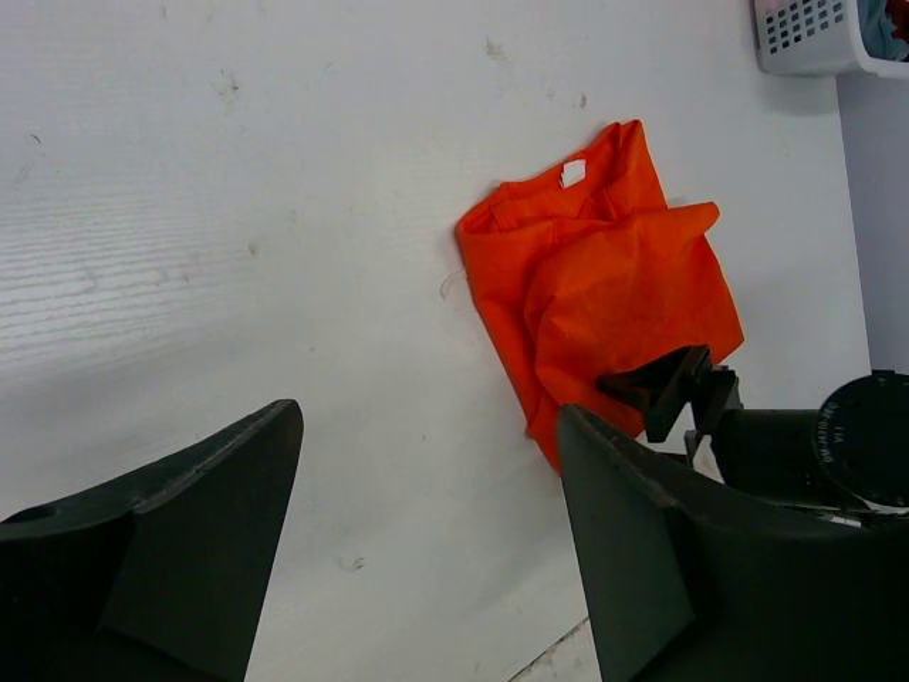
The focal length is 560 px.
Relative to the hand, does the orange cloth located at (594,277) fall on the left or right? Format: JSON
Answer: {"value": "right"}
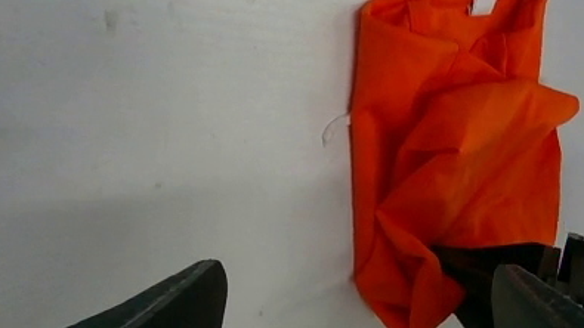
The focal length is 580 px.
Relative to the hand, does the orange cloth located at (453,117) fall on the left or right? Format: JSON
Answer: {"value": "right"}
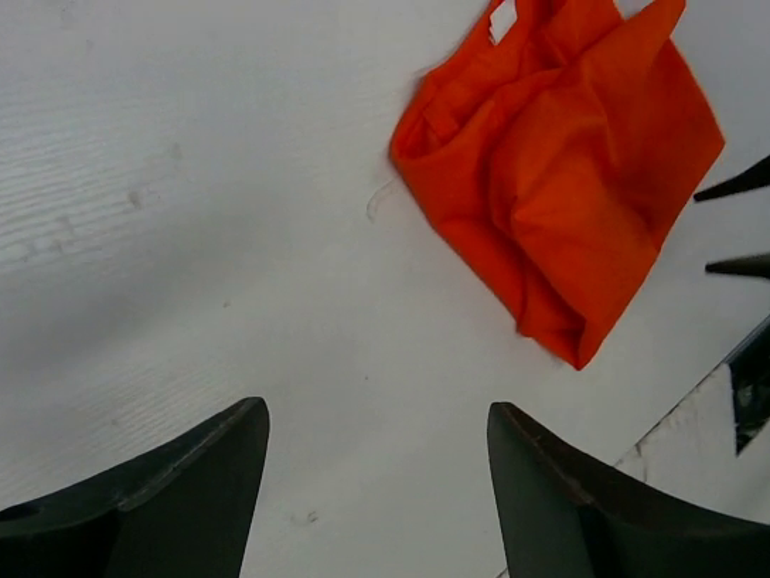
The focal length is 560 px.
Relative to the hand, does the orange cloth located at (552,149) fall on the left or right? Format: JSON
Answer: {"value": "right"}
